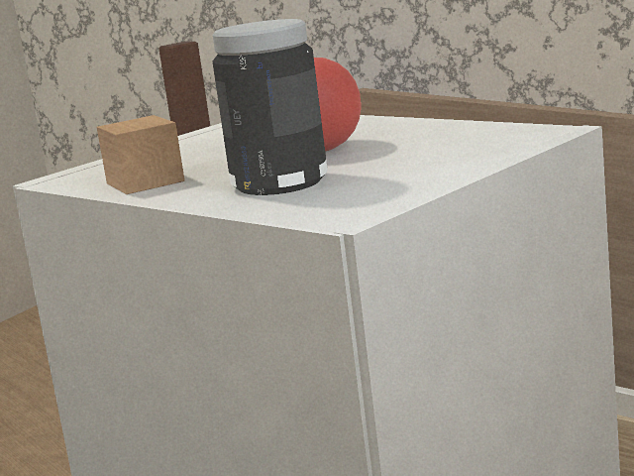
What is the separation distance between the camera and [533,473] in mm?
857

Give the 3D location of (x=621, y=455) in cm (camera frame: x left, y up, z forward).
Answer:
(-32.6, -23.2, 123.3)

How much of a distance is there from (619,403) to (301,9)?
312.5cm

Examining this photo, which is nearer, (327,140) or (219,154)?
(327,140)

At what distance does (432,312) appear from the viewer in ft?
2.441

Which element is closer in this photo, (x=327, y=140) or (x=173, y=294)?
(x=173, y=294)

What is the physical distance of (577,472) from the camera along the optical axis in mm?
904

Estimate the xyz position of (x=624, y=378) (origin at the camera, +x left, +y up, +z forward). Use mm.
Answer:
(-377, -172, 1413)

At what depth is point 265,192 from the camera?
31.34 inches

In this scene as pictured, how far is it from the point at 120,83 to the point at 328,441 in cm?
416.4

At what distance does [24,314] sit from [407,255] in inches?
178.81

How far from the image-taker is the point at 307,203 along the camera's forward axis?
2.504ft

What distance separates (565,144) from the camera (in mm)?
839

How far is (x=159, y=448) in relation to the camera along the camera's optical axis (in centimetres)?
88.6

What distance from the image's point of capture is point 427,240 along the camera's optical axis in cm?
73.2

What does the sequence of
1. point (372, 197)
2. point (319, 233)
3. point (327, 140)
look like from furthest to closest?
point (327, 140)
point (372, 197)
point (319, 233)

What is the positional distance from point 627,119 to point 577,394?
506mm
